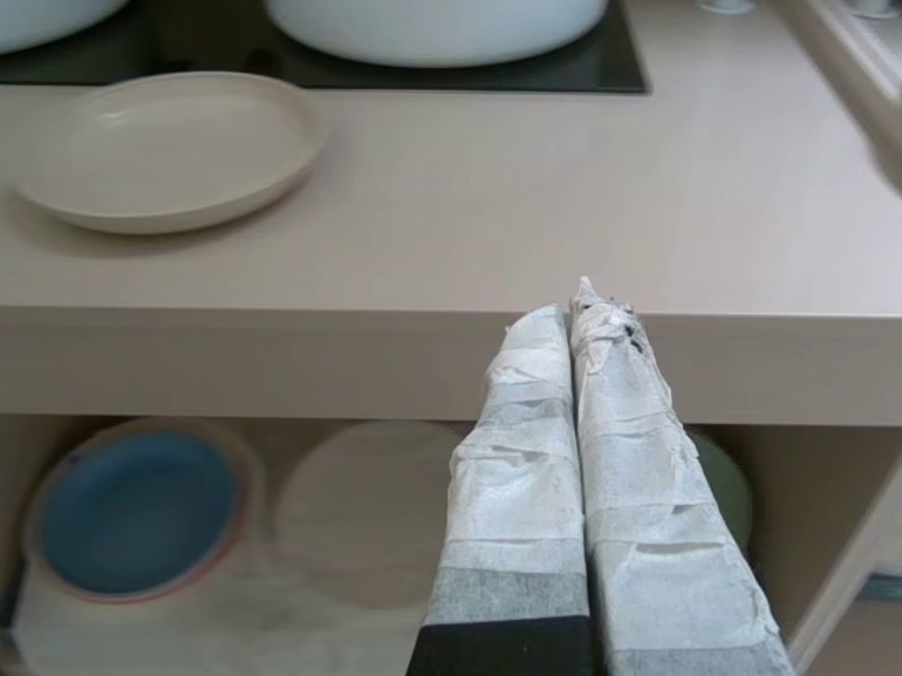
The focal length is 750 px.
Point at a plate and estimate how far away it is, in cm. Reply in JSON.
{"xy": [168, 150], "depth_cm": 51.9}
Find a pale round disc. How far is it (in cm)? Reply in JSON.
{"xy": [370, 514], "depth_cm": 80.8}
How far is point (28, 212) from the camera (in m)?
0.464
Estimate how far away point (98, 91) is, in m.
0.534
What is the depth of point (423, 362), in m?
0.429
